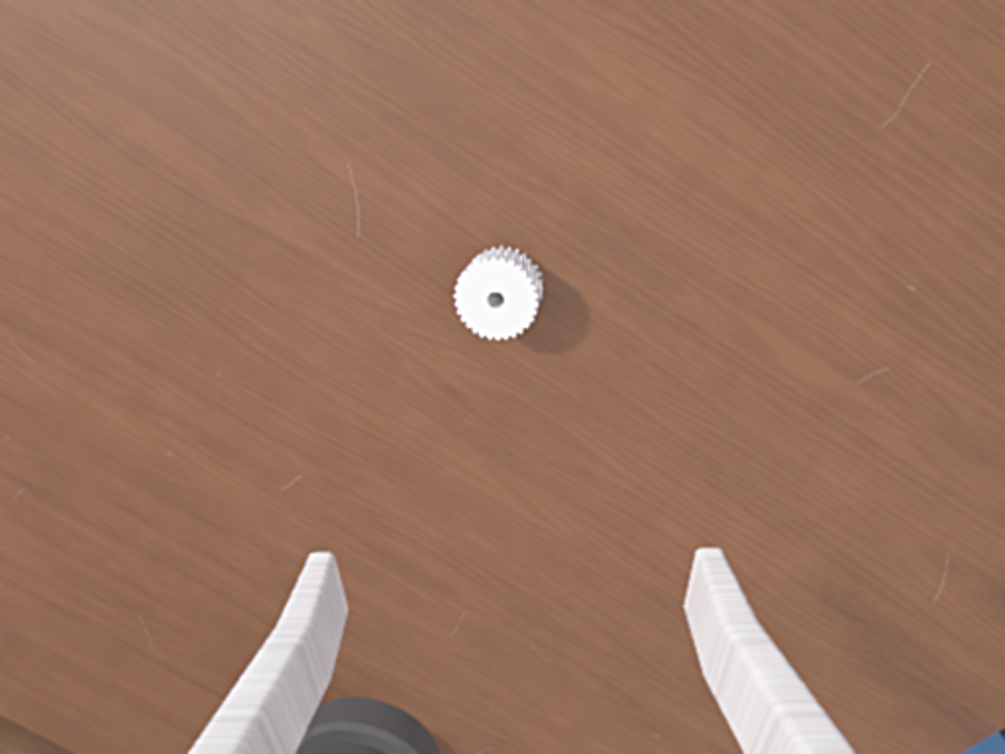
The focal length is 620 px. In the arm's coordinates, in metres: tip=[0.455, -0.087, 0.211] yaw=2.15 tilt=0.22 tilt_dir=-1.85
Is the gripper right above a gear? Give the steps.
Gear: pixel (505, 279)
Going straight down, the gripper lands at: (560, 340)
Error right in the image ~ -0.021 m
Error up in the image ~ 0.033 m
Image right, in the arm's axes = (cos(yaw), sin(yaw)) = (cos(2.15), sin(2.15)) = (-0.547, 0.837)
Image up, in the arm's axes = (-sin(yaw), cos(yaw)) = (-0.837, -0.547)
Move = error right * image right + error up * image up = -0.021 * (-0.547, 0.837) + 0.033 * (-0.837, -0.547) = (-0.016, -0.036) m
Goal = tip + move = (0.455, -0.087) + (-0.016, -0.036) = (0.439, -0.123) m
Distance to move = sqrt((-0.016)**2 + (-0.036)**2) = 0.039 m
Lined up (within 0.02 m)? 0.039 >= 0.02, so no
